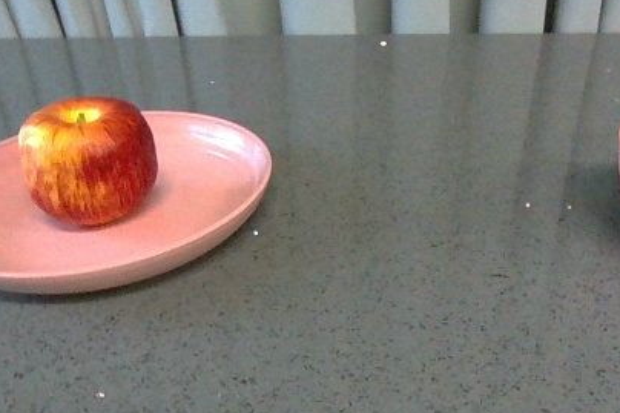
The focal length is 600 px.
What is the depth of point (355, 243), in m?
0.34
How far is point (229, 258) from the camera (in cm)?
32.6
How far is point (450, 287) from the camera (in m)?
0.31
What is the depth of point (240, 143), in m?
0.41
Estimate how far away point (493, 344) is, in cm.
27.4
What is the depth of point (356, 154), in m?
0.45
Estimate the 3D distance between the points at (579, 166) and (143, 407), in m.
0.33
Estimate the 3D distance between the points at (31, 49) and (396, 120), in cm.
47.5
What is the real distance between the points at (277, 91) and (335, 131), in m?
0.12
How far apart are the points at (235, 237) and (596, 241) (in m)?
0.21
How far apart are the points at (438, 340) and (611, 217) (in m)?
0.16
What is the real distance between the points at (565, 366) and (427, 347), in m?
0.06
